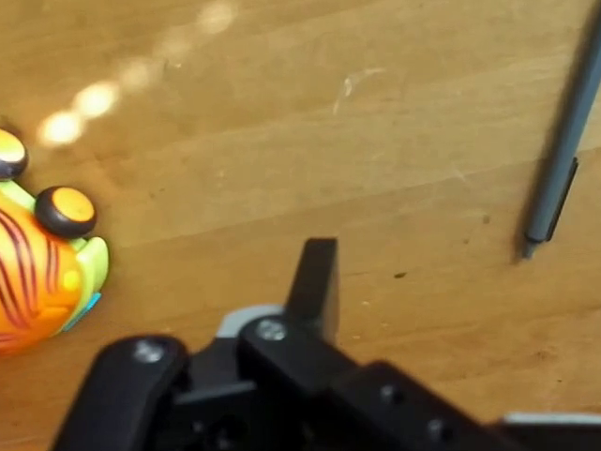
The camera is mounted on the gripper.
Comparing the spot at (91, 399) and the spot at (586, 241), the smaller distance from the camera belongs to the spot at (91, 399).
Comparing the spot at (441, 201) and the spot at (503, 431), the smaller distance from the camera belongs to the spot at (503, 431).
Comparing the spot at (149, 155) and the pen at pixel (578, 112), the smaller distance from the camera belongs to the pen at pixel (578, 112).
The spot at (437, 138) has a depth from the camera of 31.9cm.
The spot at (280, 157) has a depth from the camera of 34.3cm.
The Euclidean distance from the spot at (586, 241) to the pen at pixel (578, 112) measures 6.9cm.
